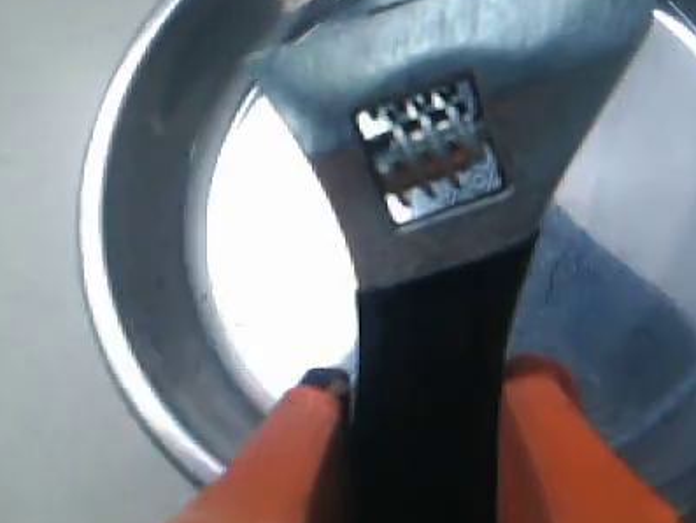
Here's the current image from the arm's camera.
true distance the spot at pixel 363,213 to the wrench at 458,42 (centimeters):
2.3
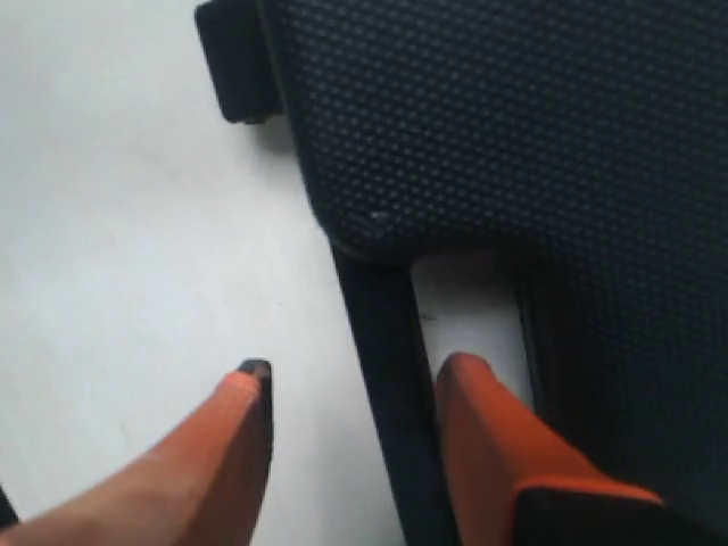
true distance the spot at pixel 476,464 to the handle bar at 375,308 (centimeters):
3.7
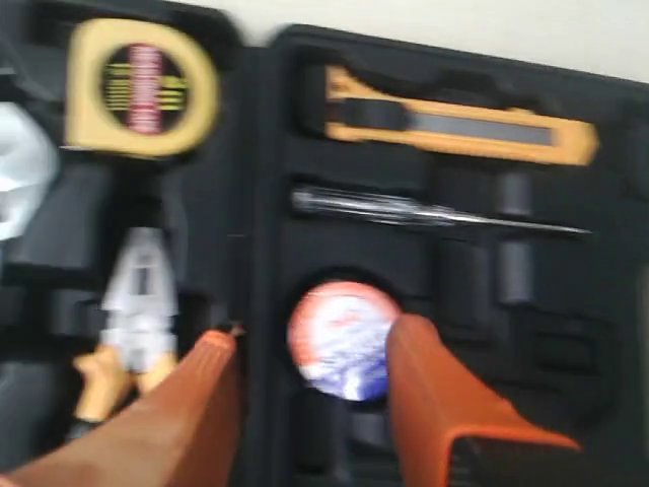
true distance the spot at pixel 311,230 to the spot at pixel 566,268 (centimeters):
12.5
